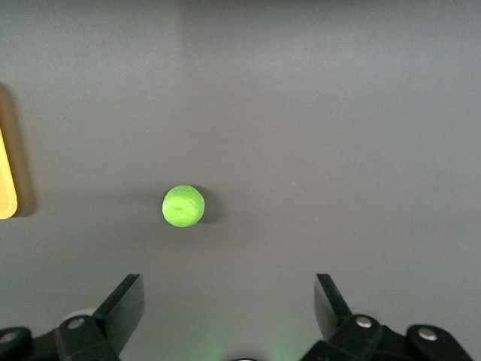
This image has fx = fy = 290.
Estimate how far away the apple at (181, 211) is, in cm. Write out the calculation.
True size ≈ 8.0 cm
Edges: (174, 226), (193, 187)
Size in the image = √((193 − 174)² + (226 − 187)²) = 43 px
Depth = focal length × true size / size in the image = 290 × 8.0 / 43 = 54.0 cm
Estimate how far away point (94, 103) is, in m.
0.53
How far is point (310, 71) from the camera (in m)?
0.51
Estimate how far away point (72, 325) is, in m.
0.10
